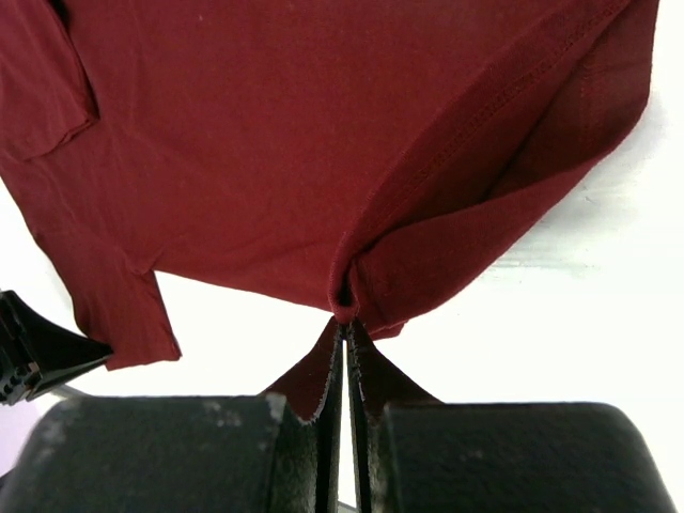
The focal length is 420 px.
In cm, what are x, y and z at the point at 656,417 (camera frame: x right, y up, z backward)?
(13.4, -6.8, -18.2)

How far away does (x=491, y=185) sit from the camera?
16.6 centimetres

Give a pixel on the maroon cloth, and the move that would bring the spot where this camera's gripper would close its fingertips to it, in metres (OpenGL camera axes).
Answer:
(299, 139), offset (-0.026, 0.086, -0.081)

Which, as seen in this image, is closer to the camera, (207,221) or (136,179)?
(207,221)

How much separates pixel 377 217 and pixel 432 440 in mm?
118

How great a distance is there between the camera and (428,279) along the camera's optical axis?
6.02 inches

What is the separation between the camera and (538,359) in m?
0.203

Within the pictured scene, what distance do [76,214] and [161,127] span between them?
0.183 metres

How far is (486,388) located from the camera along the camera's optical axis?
0.226 meters

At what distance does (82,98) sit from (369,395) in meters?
0.352

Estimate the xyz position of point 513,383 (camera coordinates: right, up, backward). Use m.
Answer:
(0.084, -0.062, -0.215)

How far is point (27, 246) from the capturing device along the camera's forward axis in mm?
514

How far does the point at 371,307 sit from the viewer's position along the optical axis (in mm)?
152

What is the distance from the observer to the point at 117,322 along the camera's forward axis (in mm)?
444

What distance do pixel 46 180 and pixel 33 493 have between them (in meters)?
0.486

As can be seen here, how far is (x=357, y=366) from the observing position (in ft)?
0.322

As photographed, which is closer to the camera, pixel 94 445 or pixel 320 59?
pixel 94 445

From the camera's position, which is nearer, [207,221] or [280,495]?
[280,495]
